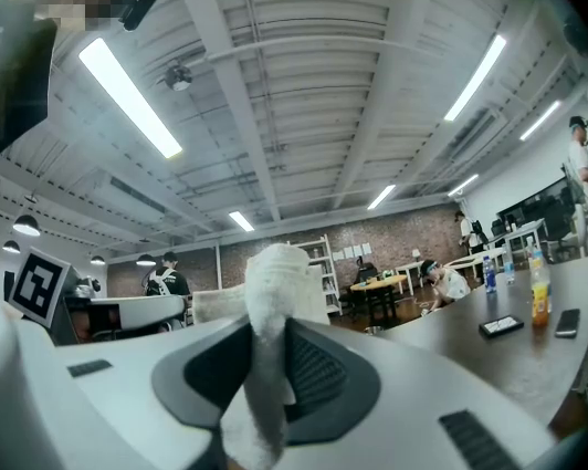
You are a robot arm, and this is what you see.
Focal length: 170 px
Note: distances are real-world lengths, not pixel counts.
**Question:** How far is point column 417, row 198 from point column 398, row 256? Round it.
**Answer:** 2.0 metres.

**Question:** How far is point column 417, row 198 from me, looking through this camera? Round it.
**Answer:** 4.8 metres.

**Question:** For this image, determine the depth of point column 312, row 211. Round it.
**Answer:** 4.9 metres.

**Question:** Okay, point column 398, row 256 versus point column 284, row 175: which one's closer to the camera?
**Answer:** Point column 284, row 175.

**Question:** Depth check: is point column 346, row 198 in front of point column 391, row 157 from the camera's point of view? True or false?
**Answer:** False.

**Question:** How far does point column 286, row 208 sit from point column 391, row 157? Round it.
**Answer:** 2.9 metres.

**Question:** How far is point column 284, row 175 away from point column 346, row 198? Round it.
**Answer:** 2.3 metres.

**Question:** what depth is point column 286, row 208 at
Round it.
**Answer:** 4.7 metres.

